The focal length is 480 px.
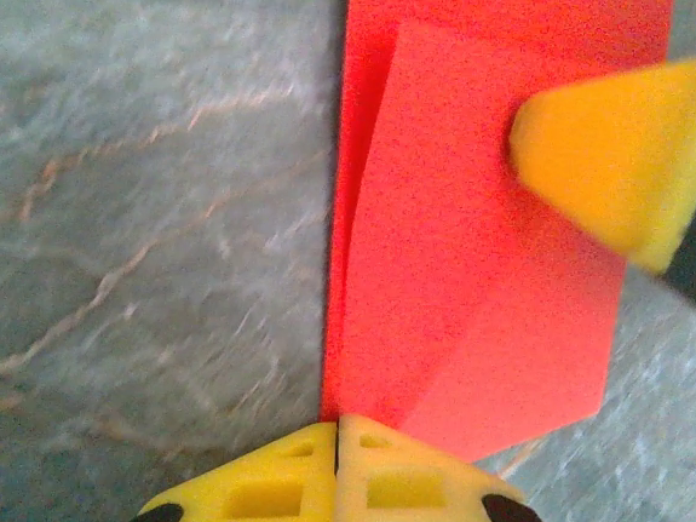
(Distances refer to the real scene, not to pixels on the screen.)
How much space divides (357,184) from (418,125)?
0.017 metres

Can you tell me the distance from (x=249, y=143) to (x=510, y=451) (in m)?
0.104

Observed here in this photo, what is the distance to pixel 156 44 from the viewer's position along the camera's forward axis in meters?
0.063

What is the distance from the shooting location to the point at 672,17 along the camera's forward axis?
0.408 ft

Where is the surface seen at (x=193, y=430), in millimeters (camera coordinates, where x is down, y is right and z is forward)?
(28, -25, 77)

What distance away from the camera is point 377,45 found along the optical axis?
8.0 cm

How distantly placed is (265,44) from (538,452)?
125mm

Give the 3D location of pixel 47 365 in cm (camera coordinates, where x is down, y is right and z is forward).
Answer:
(1.4, -4.1, 6.4)

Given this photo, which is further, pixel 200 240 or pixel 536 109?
pixel 536 109

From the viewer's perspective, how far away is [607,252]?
129 mm

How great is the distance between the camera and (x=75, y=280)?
6.3 centimetres

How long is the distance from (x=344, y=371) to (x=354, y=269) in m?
0.020

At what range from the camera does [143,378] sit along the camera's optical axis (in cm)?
7.1

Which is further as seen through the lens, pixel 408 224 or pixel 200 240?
pixel 408 224

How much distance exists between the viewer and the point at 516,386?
12.0 centimetres

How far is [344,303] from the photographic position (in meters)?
0.087

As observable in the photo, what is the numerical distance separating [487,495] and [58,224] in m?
0.066

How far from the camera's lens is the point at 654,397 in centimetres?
16.5

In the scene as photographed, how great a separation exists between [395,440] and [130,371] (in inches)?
1.72

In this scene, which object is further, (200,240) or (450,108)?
(450,108)

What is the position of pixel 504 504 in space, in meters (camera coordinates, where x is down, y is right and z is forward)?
(0.031, 0.020, 0.060)
